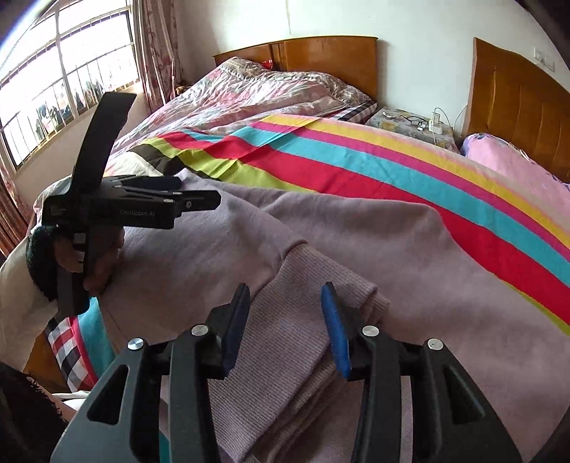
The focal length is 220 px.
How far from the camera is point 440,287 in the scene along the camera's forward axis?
0.144m

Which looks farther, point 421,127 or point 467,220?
point 421,127

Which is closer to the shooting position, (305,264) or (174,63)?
(305,264)

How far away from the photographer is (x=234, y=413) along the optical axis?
0.087m

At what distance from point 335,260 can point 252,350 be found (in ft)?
0.331

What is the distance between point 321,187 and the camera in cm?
26.6

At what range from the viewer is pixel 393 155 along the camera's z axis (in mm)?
305

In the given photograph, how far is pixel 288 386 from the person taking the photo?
9.7cm

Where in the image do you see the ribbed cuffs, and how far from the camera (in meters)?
(292, 342), 0.111 meters

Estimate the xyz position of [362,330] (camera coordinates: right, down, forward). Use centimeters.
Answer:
(2.9, 3.6, 7.5)

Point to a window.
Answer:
[53, 71]

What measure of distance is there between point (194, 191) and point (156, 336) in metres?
0.124

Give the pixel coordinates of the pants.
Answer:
[320, 249]

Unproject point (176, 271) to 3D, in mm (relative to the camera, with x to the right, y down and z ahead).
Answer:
(-94, 29, 169)

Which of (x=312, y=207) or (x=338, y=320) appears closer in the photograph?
(x=338, y=320)

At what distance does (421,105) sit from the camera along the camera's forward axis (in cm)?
102.4

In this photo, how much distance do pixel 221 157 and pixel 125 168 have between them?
9.54 inches

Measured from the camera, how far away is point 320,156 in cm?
32.0

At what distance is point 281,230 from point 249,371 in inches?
3.83

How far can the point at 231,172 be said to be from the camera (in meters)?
0.307
